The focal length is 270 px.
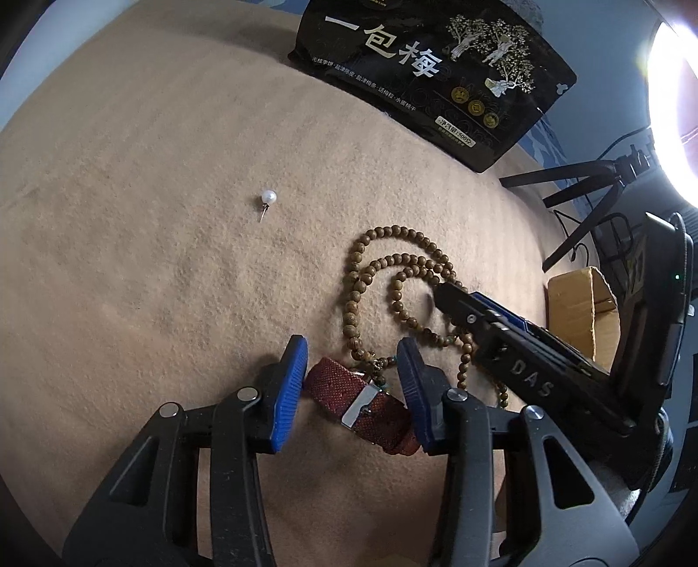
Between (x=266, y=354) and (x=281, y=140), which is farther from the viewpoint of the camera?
(x=281, y=140)

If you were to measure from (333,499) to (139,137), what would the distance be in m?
0.258

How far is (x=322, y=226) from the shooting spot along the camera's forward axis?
159 mm

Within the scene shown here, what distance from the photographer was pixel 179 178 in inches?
5.10

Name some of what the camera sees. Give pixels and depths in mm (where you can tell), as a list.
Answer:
- small pearl stud [268,196]: 144 mm
- beige cloth [153,283]: 111 mm
- cardboard box [585,305]
- dark red woven strap [332,384]: 111 mm
- bright ring light [671,109]
- black snack bag [427,70]: 181 mm

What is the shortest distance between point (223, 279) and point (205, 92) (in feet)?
0.497

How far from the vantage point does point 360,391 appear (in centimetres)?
10.7

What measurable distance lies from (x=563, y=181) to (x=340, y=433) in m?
0.697

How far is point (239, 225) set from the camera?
0.454 ft

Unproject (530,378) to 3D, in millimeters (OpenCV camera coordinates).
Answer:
(74, 42, 86)

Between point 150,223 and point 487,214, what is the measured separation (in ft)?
0.904

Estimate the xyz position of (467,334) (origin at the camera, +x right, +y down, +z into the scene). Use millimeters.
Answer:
(85, 43, 179)

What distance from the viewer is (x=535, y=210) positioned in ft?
0.987

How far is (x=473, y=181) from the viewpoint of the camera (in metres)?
0.245

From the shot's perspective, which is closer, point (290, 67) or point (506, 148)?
point (290, 67)

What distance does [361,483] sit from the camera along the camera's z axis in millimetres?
123

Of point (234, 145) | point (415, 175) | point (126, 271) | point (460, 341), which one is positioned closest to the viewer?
point (126, 271)

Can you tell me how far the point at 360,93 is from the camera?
0.213 m
